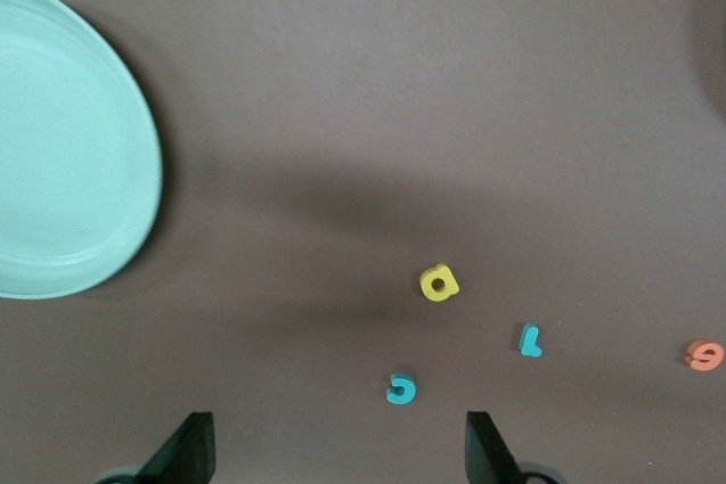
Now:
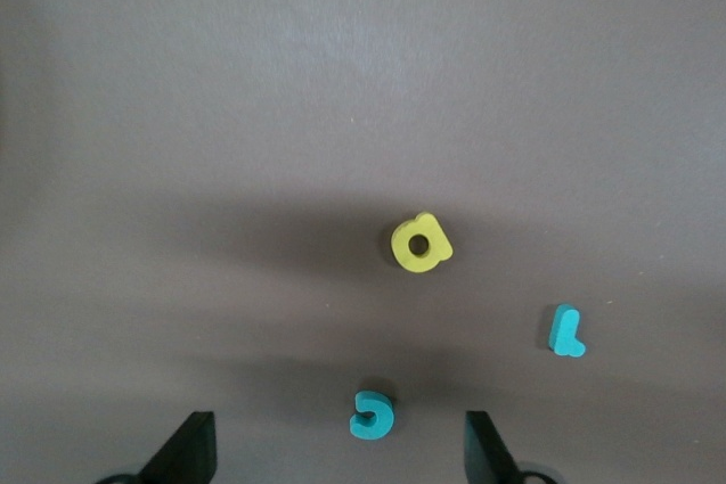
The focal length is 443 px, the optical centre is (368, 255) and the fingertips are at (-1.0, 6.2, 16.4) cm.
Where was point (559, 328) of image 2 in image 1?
[525, 337]
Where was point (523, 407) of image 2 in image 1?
[500, 387]
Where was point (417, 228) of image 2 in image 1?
[437, 274]
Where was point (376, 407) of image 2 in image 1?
[404, 383]
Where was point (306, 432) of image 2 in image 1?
[357, 397]
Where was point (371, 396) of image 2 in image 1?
[401, 376]
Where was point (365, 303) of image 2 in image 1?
[401, 318]
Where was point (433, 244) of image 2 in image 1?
[447, 284]
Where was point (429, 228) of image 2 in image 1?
[444, 274]
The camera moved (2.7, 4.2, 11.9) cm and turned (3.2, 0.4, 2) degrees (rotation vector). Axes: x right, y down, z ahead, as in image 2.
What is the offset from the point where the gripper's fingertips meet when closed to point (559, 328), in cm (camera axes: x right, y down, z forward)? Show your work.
In image 1: (525, 337)
Lens distortion: small
Corrected for the turn = (525, 337) rotated by (-3.2, -0.4, -2) degrees = (527, 357)
Parallax in x = 527 - 559 = -32 px
Pixels from centre = 527 - 368 = 159 px
Depth = (focal length * move right - pixels from centre * move ahead) / parallax = (443 * 2.7 - 159 * 11.9) / (-32) = (1196.1 - 1892.1) / (-32) = -696 / (-32) = 21.8 cm
Right of the camera = (x - centre x) * depth / focal length = (559 - 368) * 21.8 / 443 = 9.4 cm
Down from the camera = (y - centre y) * depth / focal length = (328 - 255) * 21.8 / 443 = 3.6 cm
From the fingertips = (right, down, depth) - fingertips = (9.4, 3.6, 21.8) - (-1.0, 6.2, 16.4) = (10.4, -2.6, 5.4) cm
Between the fingers? no
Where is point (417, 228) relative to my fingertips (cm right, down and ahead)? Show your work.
In image 1: (437, 274)
Lens distortion: small
Corrected for the turn = (437, 274) rotated by (-3.2, -0.4, -2) degrees = (435, 296)
Parallax in y = 296 - 228 = 68 px
Pixels from centre = 296 - 255 = 41 px
Depth = (focal length * move down - pixels from centre * move ahead) / parallax = (443 * 4.2 - 41 * 11.9) / 68 = (1860.6 - 487.9) / 68 = 1372.7 / 68 = 20.2 cm
Right of the camera = (x - centre x) * depth / focal length = (417 - 368) * 20.2 / 443 = 2.2 cm
Down from the camera = (y - centre y) * depth / focal length = (228 - 255) * 20.2 / 443 = -1.2 cm
From the fingertips = (right, down, depth) - fingertips = (2.2, -1.2, 20.2) - (-1.0, 6.2, 16.4) = (3.2, -7.4, 3.8) cm
Between the fingers? no
